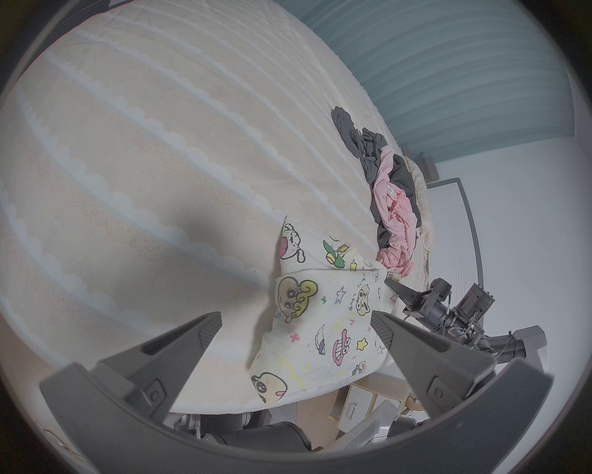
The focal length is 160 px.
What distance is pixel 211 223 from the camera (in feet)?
0.460

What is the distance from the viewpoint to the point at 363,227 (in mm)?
347

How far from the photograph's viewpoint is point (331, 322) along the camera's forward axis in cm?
15.8

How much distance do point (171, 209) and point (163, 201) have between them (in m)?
0.010

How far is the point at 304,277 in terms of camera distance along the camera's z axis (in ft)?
0.496

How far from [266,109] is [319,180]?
0.143m

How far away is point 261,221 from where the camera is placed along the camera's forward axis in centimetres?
17.7

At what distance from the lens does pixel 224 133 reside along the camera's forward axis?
156 mm

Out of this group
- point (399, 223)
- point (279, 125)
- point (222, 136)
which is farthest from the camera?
point (399, 223)

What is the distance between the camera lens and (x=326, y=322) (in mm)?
148

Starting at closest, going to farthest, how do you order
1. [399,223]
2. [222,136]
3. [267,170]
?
[222,136] → [267,170] → [399,223]

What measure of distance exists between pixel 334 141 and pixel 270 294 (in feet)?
1.107

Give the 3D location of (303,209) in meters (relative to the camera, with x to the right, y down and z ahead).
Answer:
(0.013, -0.039, 0.225)

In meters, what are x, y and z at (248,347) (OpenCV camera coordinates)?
(-0.048, 0.114, 0.143)

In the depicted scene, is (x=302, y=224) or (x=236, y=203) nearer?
(x=236, y=203)

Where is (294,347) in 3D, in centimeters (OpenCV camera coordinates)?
(0.0, 9.3, 11.9)

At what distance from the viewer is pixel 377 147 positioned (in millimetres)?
406

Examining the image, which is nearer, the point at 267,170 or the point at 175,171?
the point at 175,171

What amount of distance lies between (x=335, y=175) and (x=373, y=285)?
0.712 feet

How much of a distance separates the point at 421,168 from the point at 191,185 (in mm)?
2023

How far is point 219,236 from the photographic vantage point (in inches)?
5.65

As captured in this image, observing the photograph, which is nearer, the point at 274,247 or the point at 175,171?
the point at 175,171

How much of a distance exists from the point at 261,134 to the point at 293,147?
0.057m
